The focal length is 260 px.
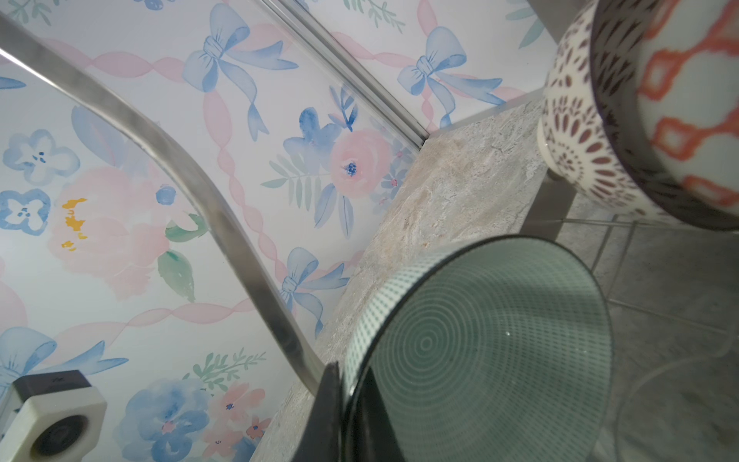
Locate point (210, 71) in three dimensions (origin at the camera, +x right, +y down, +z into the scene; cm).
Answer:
(-23.4, -25.2, 43.5)

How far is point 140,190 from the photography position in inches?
16.13

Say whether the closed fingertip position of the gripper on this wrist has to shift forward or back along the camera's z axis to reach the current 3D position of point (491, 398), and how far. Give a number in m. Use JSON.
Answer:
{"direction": "forward", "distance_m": 0.028}

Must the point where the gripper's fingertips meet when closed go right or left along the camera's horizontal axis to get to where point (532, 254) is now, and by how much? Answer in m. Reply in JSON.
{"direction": "right", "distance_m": 0.071}

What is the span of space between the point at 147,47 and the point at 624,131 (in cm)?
56.7

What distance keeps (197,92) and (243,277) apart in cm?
45.3

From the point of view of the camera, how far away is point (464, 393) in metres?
0.12

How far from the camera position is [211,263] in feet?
1.50

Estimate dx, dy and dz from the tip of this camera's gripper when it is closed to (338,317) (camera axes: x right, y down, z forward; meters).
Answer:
(-0.017, 0.086, 0.339)

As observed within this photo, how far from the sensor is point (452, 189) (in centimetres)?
35.3

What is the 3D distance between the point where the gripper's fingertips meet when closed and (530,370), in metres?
0.09

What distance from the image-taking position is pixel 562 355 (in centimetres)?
11.3

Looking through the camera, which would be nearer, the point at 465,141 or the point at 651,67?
the point at 651,67

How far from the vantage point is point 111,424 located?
16.81 inches

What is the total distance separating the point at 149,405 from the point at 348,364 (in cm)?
55.6

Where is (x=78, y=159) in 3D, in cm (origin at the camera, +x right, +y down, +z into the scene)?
(-39.5, -9.9, 37.7)

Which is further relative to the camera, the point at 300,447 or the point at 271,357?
the point at 271,357

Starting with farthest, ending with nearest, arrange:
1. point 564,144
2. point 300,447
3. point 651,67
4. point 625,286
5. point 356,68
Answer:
point 356,68 → point 625,286 → point 564,144 → point 651,67 → point 300,447

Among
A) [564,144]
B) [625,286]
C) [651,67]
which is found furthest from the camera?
[625,286]

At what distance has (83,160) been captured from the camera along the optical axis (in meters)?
0.38

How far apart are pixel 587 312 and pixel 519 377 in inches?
1.60

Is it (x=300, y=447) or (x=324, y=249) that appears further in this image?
(x=324, y=249)

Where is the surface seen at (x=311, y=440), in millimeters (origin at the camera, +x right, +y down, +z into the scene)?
(-8, 44, 58)

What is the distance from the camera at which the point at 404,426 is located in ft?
0.37

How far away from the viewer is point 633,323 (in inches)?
5.76

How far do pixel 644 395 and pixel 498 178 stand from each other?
0.21m

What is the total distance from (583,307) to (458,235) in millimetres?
197
